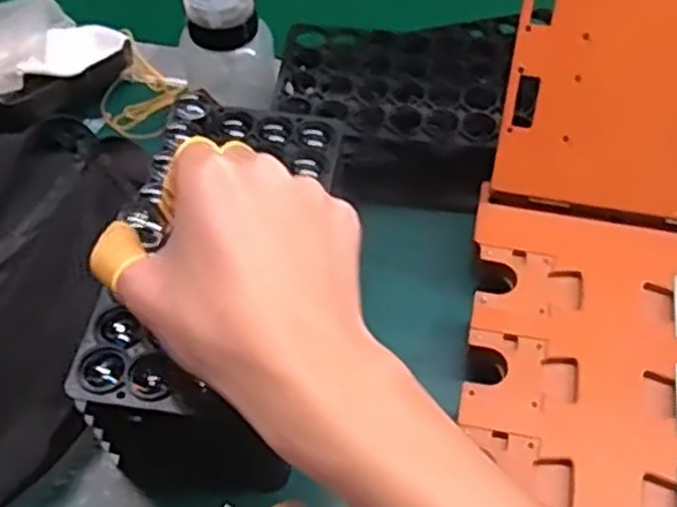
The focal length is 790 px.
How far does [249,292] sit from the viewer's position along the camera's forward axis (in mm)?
290

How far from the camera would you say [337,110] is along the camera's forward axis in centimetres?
50.6

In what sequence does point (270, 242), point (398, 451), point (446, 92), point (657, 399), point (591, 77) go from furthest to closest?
1. point (446, 92)
2. point (591, 77)
3. point (657, 399)
4. point (270, 242)
5. point (398, 451)

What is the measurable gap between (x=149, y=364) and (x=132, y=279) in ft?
0.267

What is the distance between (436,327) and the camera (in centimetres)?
47.8

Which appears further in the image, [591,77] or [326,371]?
[591,77]

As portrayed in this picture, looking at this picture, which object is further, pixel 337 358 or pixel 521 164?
pixel 521 164

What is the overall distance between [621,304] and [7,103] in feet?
1.384

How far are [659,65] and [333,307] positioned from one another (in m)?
0.282

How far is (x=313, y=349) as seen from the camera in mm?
281

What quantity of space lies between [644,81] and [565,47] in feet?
0.165

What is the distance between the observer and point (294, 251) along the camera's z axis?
30.2cm

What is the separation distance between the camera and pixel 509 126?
480 millimetres

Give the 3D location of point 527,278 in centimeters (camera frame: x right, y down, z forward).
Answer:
(11.3, 1.5, 46.6)

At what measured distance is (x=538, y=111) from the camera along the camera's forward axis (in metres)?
0.475

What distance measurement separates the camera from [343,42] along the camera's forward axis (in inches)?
21.30

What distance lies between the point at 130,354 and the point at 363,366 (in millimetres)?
149

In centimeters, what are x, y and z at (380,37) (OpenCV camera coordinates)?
(3.0, -15.0, 55.1)

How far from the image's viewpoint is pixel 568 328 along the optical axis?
0.445m

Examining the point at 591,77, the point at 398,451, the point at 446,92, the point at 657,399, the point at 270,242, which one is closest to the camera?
the point at 398,451

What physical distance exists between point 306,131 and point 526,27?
145 millimetres

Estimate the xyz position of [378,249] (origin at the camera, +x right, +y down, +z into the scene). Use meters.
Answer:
(0.027, -0.002, 0.517)

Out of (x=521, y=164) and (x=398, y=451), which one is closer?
(x=398, y=451)
